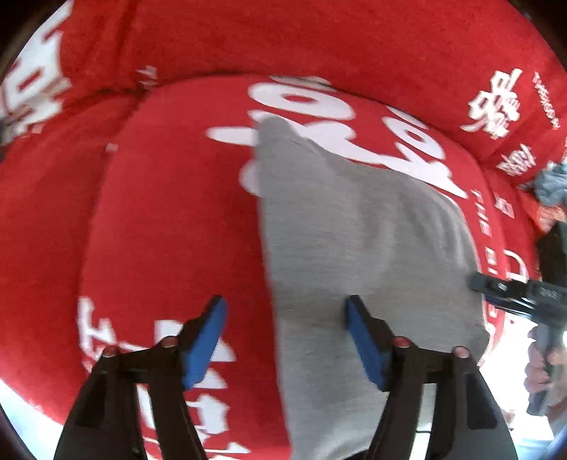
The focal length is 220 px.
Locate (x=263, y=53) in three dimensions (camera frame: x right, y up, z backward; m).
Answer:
(-0.026, 0.226, -0.192)

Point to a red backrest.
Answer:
(319, 38)

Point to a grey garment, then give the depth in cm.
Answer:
(361,247), 14.4 cm

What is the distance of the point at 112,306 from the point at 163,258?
2.72 inches

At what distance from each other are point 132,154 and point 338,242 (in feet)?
0.749

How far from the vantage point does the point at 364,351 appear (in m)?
0.086

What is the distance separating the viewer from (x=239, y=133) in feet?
0.676

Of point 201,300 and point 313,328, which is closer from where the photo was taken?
point 313,328

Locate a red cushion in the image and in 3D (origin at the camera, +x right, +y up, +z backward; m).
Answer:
(170, 219), at (-0.098, 0.017, -0.168)

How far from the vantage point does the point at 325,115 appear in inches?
9.53

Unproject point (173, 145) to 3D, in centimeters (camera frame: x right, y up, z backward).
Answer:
(-11.6, 9.8, -19.1)

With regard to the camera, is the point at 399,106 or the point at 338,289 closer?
the point at 338,289

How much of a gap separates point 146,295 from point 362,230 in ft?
0.574

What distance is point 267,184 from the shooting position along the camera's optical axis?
5.88 inches

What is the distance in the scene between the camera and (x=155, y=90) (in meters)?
0.225

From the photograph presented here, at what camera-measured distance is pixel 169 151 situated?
0.188 meters

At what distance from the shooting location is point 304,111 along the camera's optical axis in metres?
0.237

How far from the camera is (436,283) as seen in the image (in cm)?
15.0

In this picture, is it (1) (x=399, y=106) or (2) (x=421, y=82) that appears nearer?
(2) (x=421, y=82)

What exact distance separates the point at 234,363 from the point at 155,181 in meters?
0.176
